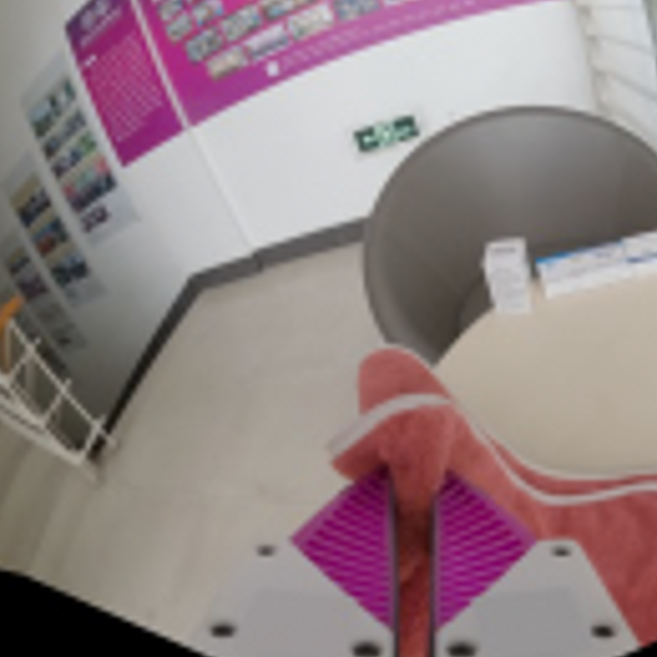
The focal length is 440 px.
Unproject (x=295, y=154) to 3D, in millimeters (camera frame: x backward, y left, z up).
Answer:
(-2385, 216, 980)

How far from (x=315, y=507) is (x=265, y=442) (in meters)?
0.415

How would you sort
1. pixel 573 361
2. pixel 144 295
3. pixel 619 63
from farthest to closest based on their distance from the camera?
pixel 144 295 → pixel 619 63 → pixel 573 361

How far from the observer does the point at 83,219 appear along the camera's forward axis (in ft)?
10.017

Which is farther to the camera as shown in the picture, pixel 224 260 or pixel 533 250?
pixel 224 260

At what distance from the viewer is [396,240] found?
1020mm

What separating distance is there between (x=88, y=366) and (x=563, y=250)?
15.910 ft

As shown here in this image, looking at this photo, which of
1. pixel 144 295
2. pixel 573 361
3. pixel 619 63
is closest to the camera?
pixel 573 361

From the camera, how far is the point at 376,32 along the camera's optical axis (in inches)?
71.27

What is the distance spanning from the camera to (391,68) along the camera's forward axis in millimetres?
1920

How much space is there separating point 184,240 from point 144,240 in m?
0.370

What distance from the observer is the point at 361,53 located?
190.1 centimetres

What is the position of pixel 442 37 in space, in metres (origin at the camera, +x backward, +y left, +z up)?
(-1.745, -0.486, 1.397)

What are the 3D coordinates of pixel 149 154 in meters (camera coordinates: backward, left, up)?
(-2.558, 1.219, 1.088)

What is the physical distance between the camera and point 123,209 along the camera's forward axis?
2.889 m

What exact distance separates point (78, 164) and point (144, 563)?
2.686m

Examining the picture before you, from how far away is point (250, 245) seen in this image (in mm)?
2854

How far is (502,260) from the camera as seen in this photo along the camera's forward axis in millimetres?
453

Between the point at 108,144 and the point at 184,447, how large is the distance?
81.42 inches

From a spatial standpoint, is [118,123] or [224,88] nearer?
[224,88]

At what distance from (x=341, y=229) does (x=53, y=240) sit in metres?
2.660

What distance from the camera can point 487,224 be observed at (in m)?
1.026

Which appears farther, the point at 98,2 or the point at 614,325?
the point at 98,2
